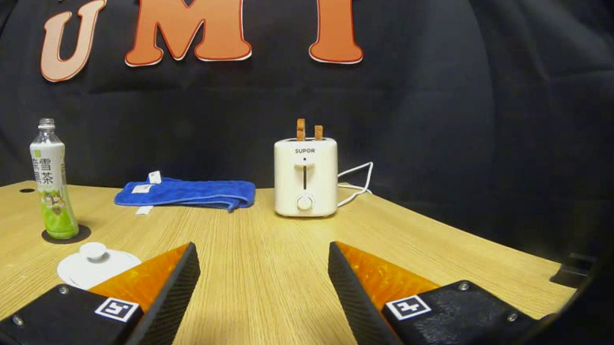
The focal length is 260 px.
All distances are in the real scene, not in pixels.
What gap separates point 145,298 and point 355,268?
103 millimetres

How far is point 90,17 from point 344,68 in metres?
0.880

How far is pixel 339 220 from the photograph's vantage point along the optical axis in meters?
0.478

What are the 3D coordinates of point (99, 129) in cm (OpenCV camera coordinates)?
(-64.0, -13.0, 59.0)

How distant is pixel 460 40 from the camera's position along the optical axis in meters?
0.565

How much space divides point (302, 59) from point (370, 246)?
0.566 m

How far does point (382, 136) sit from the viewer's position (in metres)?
0.738

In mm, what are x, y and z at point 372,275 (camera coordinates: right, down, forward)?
(35, 60, 117)

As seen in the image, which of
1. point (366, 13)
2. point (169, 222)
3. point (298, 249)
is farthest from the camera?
point (366, 13)

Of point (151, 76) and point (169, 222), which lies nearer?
point (169, 222)

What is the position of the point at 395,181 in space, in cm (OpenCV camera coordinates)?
(27.3, 3.7, 75.2)

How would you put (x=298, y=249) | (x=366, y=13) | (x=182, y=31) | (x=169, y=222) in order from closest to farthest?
1. (x=298, y=249)
2. (x=169, y=222)
3. (x=182, y=31)
4. (x=366, y=13)

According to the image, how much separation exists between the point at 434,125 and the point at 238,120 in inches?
23.09

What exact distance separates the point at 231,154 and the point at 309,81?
321mm

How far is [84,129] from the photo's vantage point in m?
0.575

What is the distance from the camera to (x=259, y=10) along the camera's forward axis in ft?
1.901

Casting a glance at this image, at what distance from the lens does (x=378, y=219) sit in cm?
46.8

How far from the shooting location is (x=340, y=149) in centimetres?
73.9

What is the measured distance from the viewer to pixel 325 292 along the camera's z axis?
0.247m

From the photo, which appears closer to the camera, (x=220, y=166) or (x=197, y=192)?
(x=197, y=192)

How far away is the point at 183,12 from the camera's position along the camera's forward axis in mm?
540

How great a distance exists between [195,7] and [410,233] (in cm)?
83.1

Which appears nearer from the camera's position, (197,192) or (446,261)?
(446,261)
